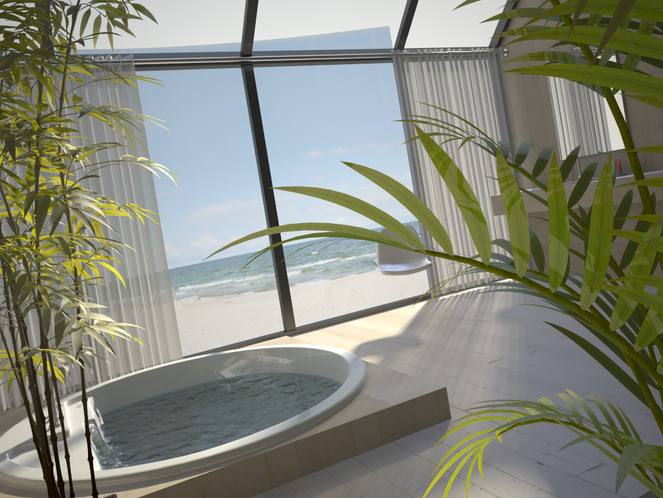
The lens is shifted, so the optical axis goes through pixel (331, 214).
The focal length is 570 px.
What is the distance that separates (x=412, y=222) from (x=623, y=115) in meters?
11.2

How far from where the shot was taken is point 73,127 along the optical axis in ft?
11.9

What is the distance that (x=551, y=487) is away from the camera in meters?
1.62

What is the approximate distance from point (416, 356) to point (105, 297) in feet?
6.45

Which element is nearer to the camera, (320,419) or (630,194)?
(630,194)

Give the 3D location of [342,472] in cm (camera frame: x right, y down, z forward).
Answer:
(4, 87, 193)

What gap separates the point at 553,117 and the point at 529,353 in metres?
2.68

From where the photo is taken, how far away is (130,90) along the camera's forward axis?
3.80m

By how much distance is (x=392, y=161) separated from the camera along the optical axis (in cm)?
1542

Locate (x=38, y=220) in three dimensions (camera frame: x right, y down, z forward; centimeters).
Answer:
(-55, 1, 108)

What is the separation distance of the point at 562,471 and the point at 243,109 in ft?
45.3

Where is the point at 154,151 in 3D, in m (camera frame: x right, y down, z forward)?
(-4.31, -1.54, 13.96)

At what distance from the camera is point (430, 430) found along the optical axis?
2.15 meters

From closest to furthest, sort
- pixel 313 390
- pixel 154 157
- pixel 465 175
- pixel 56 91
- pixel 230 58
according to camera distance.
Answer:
pixel 313 390, pixel 56 91, pixel 230 58, pixel 465 175, pixel 154 157

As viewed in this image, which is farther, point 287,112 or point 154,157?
point 287,112

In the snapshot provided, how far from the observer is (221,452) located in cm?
186

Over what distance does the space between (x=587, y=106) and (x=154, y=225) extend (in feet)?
11.4

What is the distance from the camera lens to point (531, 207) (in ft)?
15.1

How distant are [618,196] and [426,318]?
1561 mm

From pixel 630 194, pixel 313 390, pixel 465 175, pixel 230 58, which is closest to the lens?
pixel 630 194

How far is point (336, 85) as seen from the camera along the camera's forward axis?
15243mm

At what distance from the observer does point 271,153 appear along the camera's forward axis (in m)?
14.9

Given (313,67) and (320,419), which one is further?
(313,67)
